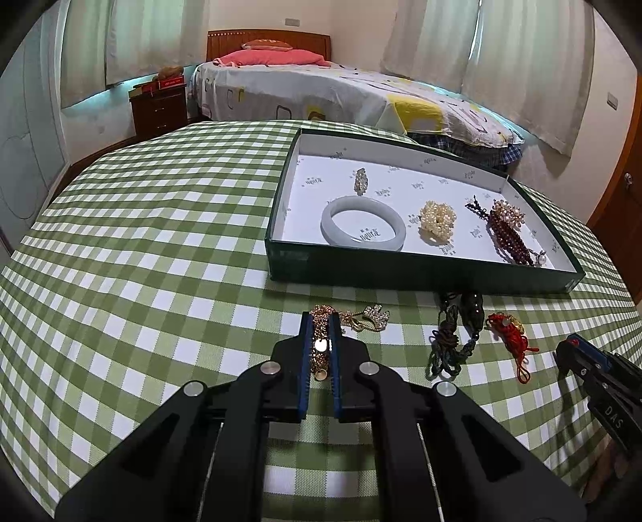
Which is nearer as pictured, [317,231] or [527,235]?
[317,231]

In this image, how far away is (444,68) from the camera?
1.22 m

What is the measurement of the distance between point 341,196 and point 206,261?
13.7 centimetres

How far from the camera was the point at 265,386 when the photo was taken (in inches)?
2.78

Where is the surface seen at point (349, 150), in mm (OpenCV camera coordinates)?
(36, -137, 290)

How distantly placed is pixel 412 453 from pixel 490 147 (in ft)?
4.05

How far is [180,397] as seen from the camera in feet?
0.19

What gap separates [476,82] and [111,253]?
200.4 cm

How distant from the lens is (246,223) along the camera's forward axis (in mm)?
193

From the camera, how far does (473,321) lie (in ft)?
0.46

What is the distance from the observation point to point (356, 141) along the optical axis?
282mm

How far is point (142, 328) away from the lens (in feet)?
0.39

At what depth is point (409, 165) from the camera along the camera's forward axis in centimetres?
29.9

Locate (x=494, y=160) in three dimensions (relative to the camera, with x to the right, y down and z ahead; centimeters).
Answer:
(92.4, -52.6, 99.5)

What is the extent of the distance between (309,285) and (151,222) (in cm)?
15.4

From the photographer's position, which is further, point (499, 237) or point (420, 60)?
point (420, 60)

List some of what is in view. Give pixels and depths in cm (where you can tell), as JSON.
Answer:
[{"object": "dark nightstand", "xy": [159, 107], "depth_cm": 130.0}, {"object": "pale bangle", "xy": [363, 223]}, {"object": "pearl bracelet", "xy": [437, 221]}, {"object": "green box tray", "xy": [401, 277], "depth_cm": 14.9}, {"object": "sparkly charm", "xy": [375, 315], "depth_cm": 14.6}, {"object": "gold chain necklace", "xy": [321, 353]}]

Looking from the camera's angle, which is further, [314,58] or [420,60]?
[314,58]
